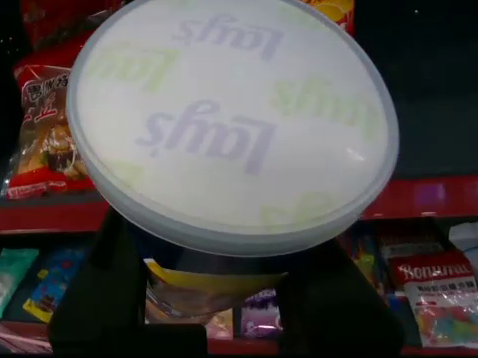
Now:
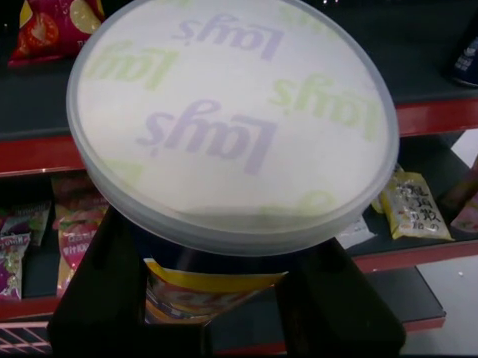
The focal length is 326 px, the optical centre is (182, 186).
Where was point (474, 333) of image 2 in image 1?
out of view
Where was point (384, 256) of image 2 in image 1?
out of view
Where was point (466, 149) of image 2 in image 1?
out of view
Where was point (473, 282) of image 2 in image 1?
out of view
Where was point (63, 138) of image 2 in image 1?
hidden
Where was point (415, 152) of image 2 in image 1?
out of view
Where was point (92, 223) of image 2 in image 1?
hidden
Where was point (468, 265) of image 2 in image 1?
out of view
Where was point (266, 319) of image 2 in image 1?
out of view
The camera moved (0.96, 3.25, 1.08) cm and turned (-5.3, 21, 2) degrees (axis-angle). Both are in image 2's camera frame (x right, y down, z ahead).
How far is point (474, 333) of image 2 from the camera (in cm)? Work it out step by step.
Match in image 1: out of view, so can't triangulate
Estimated depth ≈ 117.8 cm
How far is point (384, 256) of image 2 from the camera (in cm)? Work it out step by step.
Match in image 1: out of view, so can't triangulate
Estimated depth ≈ 72.9 cm
